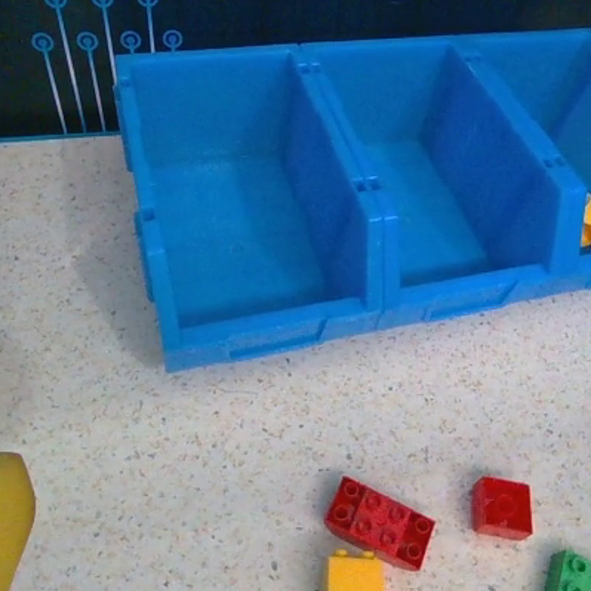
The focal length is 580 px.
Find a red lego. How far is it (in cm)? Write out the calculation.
Location: (363, 519)
Edge pixels: (332, 502), (425, 549)
Size in pixels = sqrt((425 - 332)^2 + (549 - 502)^2) = 104 px
Real size ≈ 6.2 cm
Distance = focal length * real size / size in pixels = 580 * 6.2 / 104 = 34.6 cm
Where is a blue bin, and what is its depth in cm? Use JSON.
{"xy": [334, 190], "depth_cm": 41.8}
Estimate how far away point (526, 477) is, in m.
0.40
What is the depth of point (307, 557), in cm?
35.5
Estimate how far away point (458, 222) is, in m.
0.53
